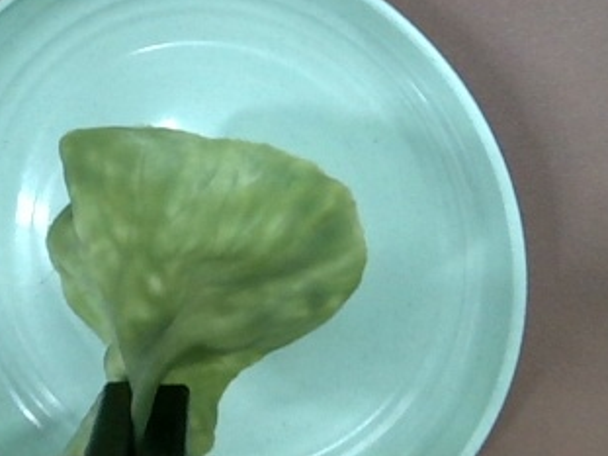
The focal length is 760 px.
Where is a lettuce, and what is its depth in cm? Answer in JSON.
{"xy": [202, 251], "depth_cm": 15.9}
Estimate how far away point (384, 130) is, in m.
0.221
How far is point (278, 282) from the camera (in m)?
0.162
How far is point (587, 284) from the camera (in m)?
0.218
